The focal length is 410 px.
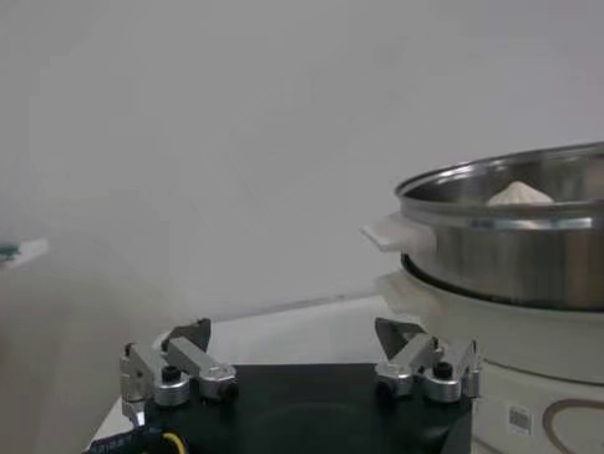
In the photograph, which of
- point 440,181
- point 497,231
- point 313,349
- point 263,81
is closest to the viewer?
point 497,231

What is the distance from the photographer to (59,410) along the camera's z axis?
29.79 inches

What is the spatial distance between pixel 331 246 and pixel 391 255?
4.04 inches

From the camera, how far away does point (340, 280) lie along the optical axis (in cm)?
71.7

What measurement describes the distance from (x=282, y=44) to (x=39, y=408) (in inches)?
31.74

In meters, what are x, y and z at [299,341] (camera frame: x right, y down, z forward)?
(-0.004, 0.166, 0.598)

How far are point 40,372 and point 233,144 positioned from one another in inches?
22.41

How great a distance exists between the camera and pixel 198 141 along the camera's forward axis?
2.160ft

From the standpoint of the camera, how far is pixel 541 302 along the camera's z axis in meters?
0.281

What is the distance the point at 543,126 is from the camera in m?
0.681

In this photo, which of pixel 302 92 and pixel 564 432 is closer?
pixel 564 432

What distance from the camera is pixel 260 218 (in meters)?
0.690

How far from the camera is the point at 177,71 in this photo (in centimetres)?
63.4

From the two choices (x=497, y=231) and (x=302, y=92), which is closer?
(x=497, y=231)

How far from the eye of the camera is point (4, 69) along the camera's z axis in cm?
62.1

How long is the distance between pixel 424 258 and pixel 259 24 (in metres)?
0.463

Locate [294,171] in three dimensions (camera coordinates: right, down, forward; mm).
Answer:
(-13, -91, 675)

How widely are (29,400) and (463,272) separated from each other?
839 millimetres

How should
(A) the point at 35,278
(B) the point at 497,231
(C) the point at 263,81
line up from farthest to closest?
(A) the point at 35,278 → (C) the point at 263,81 → (B) the point at 497,231

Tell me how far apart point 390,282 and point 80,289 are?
1.880 feet

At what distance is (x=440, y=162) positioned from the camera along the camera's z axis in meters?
0.684

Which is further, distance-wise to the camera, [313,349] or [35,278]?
[35,278]

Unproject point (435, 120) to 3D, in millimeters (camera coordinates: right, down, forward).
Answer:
(211, -170, 668)
